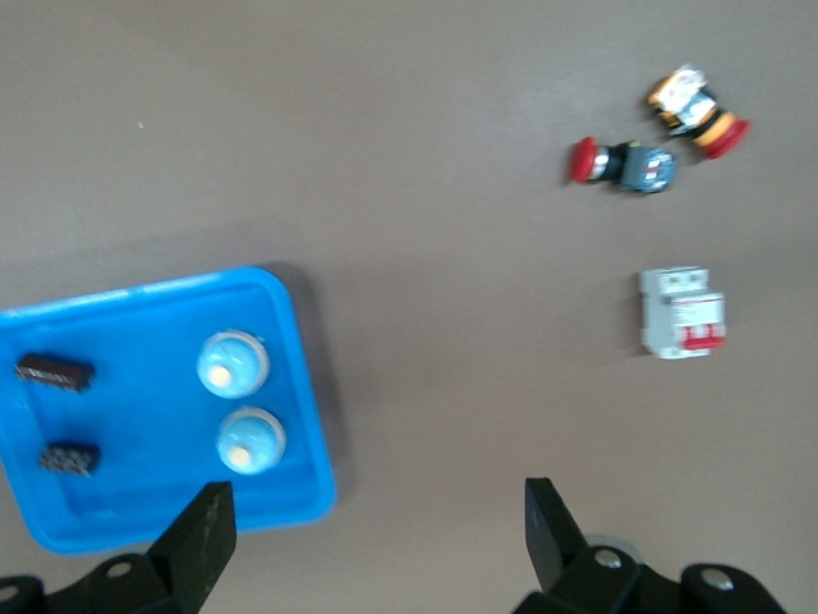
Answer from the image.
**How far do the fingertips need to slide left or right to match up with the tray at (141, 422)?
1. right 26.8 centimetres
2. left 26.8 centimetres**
2

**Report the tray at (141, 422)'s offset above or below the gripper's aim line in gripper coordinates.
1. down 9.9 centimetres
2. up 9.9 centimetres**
1

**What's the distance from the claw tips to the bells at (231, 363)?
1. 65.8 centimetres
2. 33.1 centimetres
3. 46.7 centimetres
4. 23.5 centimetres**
2

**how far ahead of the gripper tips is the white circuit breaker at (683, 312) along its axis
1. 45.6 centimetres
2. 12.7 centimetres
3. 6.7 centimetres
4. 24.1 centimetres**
4

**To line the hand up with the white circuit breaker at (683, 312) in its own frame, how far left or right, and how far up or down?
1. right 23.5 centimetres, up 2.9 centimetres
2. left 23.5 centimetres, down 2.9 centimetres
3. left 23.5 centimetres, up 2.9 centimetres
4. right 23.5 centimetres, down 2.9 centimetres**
1

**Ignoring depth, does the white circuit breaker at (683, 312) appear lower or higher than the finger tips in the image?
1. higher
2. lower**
1

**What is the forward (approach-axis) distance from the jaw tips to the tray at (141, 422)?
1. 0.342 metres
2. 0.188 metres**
1

